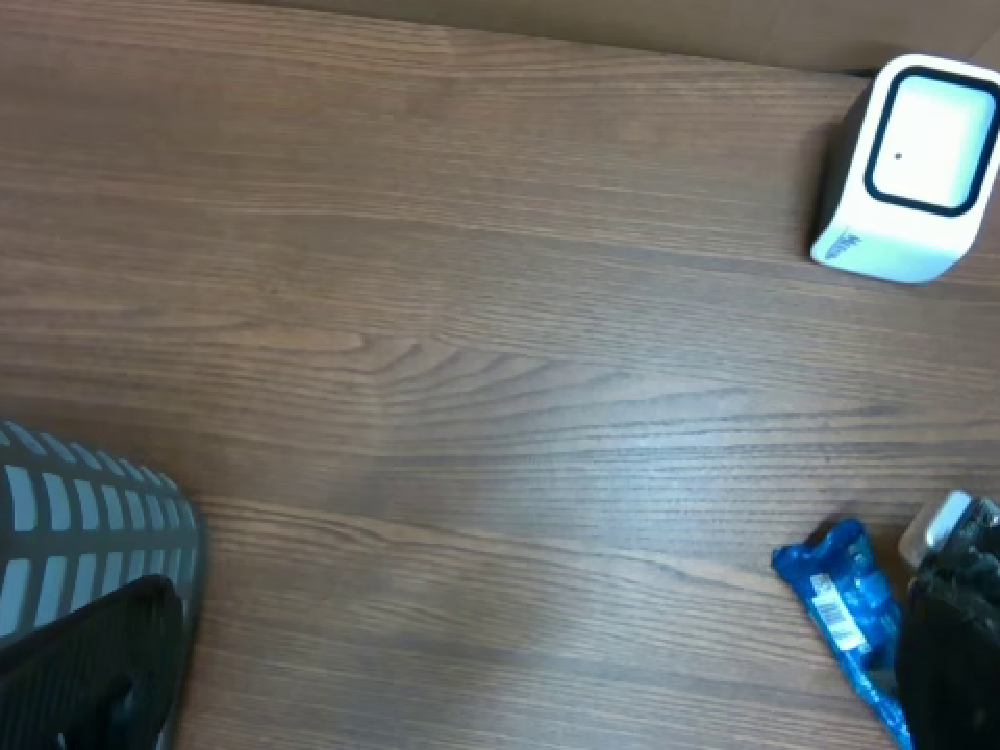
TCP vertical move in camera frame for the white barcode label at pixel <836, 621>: down
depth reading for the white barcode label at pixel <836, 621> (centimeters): 41
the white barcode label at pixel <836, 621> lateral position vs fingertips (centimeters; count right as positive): +19
